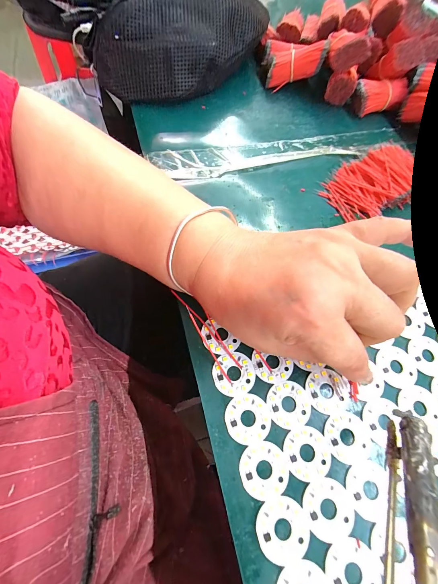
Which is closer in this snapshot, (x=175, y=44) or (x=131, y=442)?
(x=131, y=442)

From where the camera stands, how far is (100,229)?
0.199 metres

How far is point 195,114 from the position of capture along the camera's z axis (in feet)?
1.078

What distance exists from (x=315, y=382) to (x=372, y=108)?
36.8 cm

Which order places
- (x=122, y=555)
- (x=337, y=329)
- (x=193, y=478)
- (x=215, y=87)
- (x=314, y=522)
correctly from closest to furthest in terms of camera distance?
(x=337, y=329), (x=314, y=522), (x=122, y=555), (x=193, y=478), (x=215, y=87)

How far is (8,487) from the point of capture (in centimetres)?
11.9

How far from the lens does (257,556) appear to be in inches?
5.77

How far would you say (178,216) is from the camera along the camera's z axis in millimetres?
177

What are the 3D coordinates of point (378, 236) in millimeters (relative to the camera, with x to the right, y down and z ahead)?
(100, -34, 160)

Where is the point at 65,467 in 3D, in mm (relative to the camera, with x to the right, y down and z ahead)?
(-90, 102, 150)

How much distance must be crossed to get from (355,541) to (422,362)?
132mm

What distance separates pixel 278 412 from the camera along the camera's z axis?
0.180 m

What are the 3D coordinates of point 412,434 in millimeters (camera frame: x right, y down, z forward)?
(103, 76, 137)

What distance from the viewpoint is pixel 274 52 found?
34.2 centimetres

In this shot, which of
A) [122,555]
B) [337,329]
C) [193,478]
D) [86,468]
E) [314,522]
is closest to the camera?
[337,329]

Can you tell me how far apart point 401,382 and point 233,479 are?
143 millimetres

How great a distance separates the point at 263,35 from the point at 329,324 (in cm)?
43.3

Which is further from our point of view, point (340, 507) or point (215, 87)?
point (215, 87)

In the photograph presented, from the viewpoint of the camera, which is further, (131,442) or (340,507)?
(131,442)

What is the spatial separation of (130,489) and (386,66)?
0.553 metres

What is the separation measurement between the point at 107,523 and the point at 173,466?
0.089 m

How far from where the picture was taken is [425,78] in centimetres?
31.6

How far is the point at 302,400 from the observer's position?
0.185 metres
